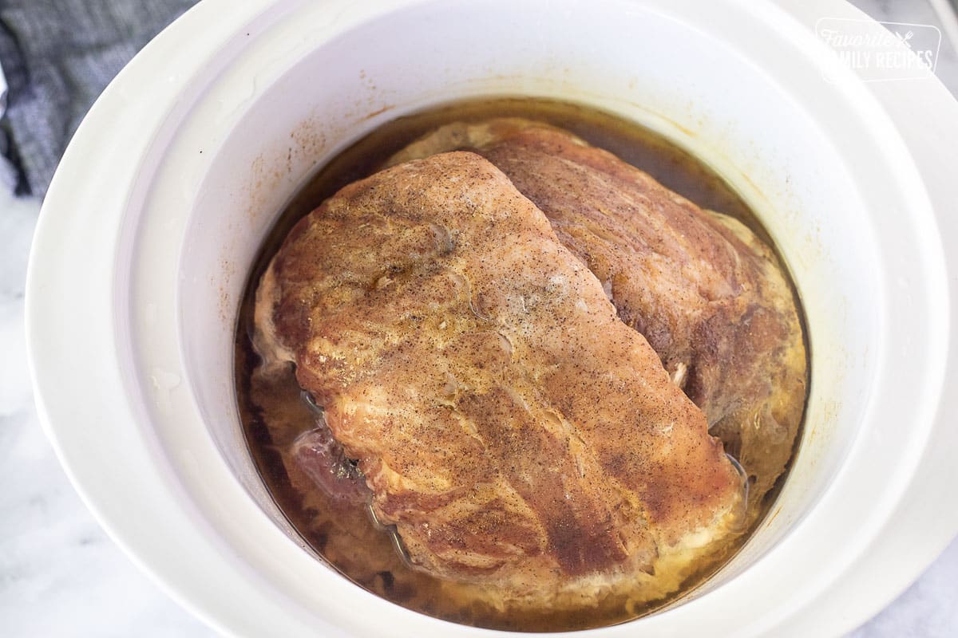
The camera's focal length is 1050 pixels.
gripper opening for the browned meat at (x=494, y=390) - 4.0 inches.
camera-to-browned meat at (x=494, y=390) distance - 13.1 inches.
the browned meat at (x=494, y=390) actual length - 6.6 inches.
